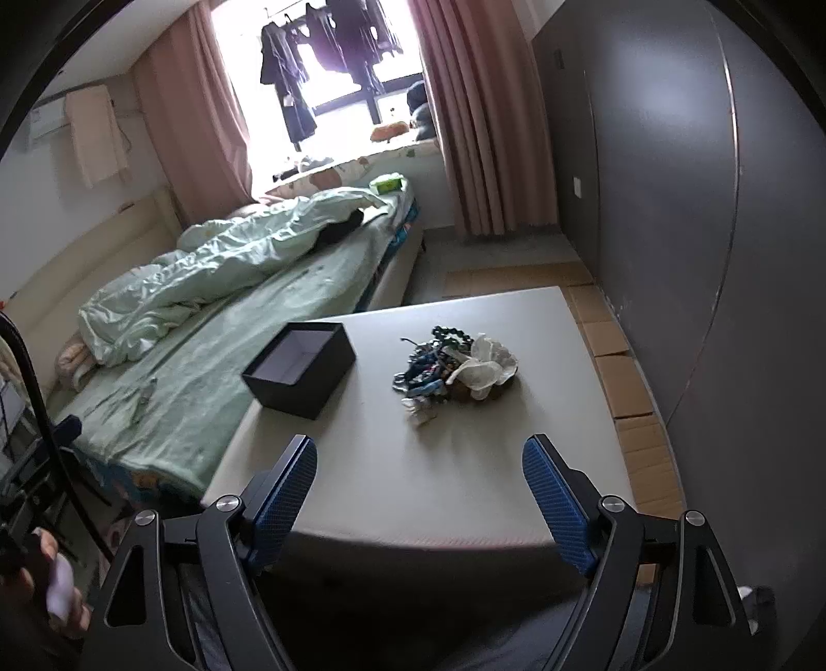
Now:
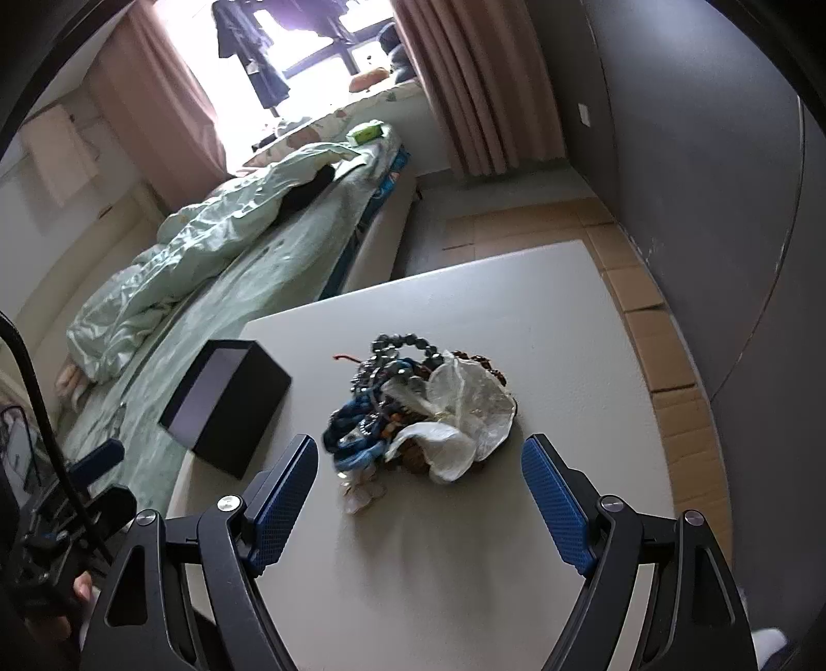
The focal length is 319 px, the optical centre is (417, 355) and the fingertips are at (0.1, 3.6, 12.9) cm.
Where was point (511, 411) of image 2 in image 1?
[515, 365]
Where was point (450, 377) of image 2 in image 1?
[484, 343]
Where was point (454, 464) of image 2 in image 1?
[486, 384]
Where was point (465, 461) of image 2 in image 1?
[492, 382]
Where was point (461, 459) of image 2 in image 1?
[490, 381]
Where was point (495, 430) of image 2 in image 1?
[507, 372]
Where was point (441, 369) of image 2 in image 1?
[480, 338]
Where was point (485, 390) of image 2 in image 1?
[501, 353]
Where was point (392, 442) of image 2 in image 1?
[447, 378]
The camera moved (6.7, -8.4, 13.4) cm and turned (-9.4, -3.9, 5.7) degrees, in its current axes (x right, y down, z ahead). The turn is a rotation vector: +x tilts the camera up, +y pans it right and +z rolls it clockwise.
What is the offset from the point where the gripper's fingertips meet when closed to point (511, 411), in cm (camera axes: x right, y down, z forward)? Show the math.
Same point in image 1: (515, 365)
Lens distortion: small
Without the rotation = (515, 365) rotated by (9.4, 3.9, -5.7) degrees = (538, 301)
Shift in y = 301 − 411 = -110 px
Pixels from centre = 301 − 355 = -54 px
Depth = (focal length × move down − pixels from centre × move ahead) / shift = (319 × (-8.4) − (-54) × 13.4) / (-110) = (-2679.6 − (-723.6)) / (-110) = -1956 / (-110) = 17.8 cm
Right of the camera ≈ 5.5 cm
Down from the camera ≈ 3.2 cm
Offset = (right, down, depth) − fingertips = (5.5, 3.2, 17.8) − (0.1, 3.6, 12.9) = (5.4, -0.4, 4.9) cm
Between the fingers? no
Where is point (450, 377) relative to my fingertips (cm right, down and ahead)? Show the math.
Same point in image 1: (484, 343)
Lens distortion: small
Without the rotation = (484, 343) rotated by (9.4, 3.9, -5.7) degrees = (505, 281)
Shift in y = 281 − 377 = -96 px
Pixels from centre = 281 − 355 = -74 px
Depth = (focal length × move down − pixels from centre × move ahead) / shift = (319 × (-8.4) − (-74) × 13.4) / (-96) = (-2679.6 − (-991.6)) / (-96) = -1688 / (-96) = 17.6 cm
Right of the camera = (x − centre x) × depth / focal length = (450 − 417) × 17.6 / 319 = 1.8 cm
Down from the camera = (y − centre y) × depth / focal length = (377 − 355) × 17.6 / 319 = 1.2 cm
Offset = (right, down, depth) − fingertips = (1.8, 1.2, 17.6) − (0.1, 3.6, 12.9) = (1.7, -2.4, 4.7) cm
Between the fingers? no
